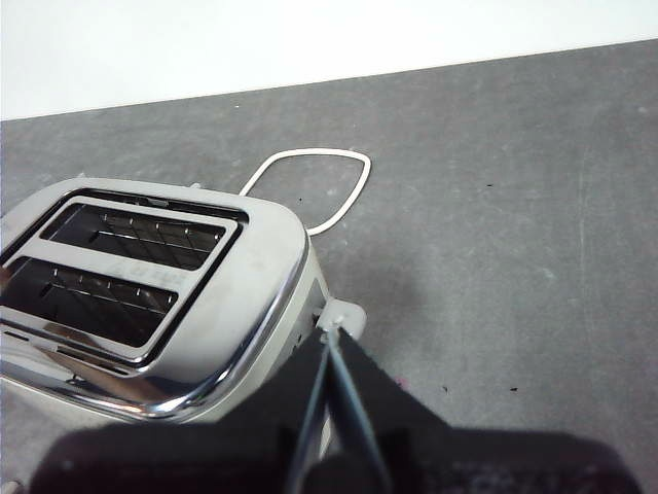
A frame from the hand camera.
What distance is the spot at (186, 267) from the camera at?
About 34.8 centimeters
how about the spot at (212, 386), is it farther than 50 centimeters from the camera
No
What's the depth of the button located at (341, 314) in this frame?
About 29.0 centimeters
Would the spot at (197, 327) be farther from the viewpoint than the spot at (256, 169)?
No
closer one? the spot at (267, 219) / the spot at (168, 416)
The spot at (168, 416)
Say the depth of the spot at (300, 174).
About 61.2 centimeters
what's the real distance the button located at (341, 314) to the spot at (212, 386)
About 9.5 centimeters
